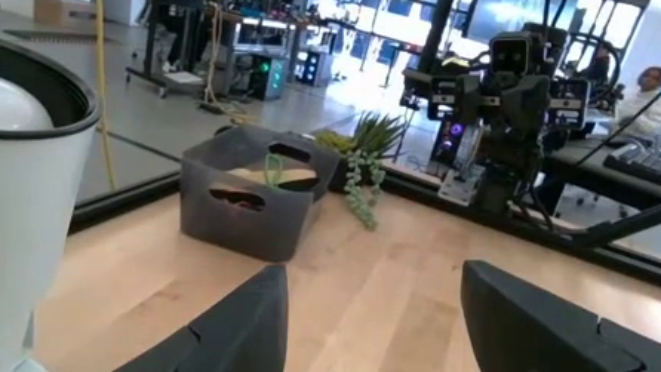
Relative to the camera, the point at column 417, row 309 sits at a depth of 46.0 centimetres.
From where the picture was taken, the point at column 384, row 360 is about 37.6 centimetres away.
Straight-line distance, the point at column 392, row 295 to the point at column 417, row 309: 2.8 centimetres.
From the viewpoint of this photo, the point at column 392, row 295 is 47.2 centimetres away.
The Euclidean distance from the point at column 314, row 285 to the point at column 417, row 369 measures 12.6 centimetres.
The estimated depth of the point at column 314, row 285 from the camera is 45.6 centimetres.
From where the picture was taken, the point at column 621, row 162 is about 106.7 centimetres away.
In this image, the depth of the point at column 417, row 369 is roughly 37.6 centimetres.
